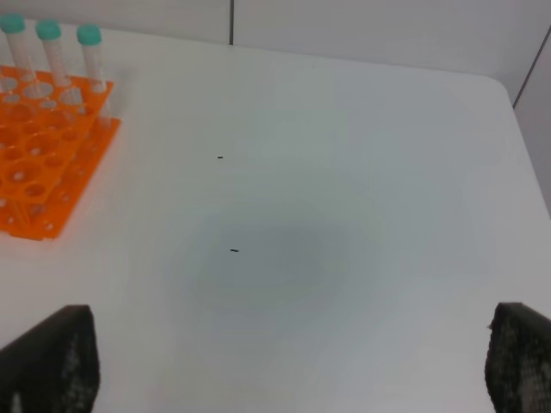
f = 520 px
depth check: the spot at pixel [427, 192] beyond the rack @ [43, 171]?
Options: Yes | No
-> Yes
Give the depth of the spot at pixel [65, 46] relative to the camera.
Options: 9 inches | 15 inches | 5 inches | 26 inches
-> 26 inches
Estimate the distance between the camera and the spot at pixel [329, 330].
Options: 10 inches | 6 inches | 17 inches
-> 17 inches
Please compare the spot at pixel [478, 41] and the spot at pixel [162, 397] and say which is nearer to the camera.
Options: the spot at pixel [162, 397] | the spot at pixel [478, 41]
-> the spot at pixel [162, 397]
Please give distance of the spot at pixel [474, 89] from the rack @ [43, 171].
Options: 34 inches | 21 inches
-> 21 inches
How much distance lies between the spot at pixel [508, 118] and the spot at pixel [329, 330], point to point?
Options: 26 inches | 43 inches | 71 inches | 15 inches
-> 15 inches
